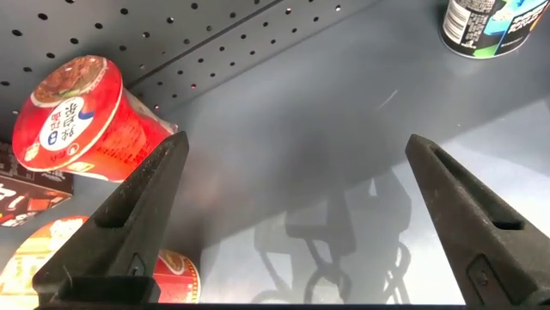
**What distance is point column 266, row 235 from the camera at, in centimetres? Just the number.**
24.2

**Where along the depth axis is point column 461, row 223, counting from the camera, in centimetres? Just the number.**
8.7

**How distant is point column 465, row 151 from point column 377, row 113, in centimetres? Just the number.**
7.6

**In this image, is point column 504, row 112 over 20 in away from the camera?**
no

